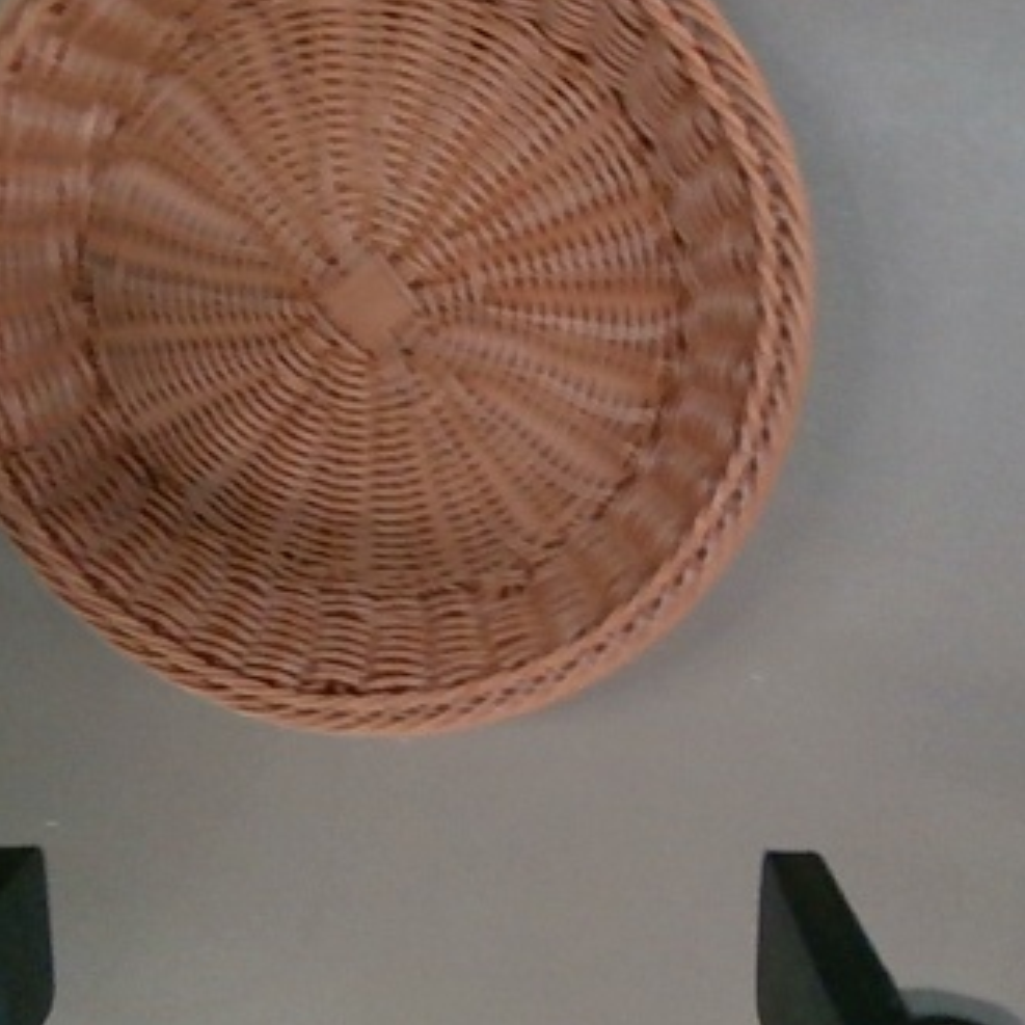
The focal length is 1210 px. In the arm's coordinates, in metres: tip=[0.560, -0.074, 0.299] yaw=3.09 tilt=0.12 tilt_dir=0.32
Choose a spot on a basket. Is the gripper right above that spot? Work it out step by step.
Basket: at (366, 278)
Where the gripper would land: (553, 464)
Gap right in the picture ≈ -0.065 m
Gap up in the picture ≈ 0.067 m
Picture right, in the arm's axes = (cos(yaw), sin(yaw)) = (cos(3.09), sin(3.09)) = (-0.999, 0.052)
Picture up, in the arm's axes = (-sin(yaw), cos(yaw)) = (-0.052, -0.999)
Move = gap right × picture right + gap up × picture up = -0.065 × (-0.999, 0.052) + 0.067 × (-0.052, -0.999) = (0.061, -0.070) m
Target = tip + move = (0.560, -0.074) + (0.061, -0.070) = (0.621, -0.144) m
Length of the move = √(0.061² + (-0.070)²) = 0.093 m
Lined up (within 0.02 m)? 0.093 ≥ 0.02, so no
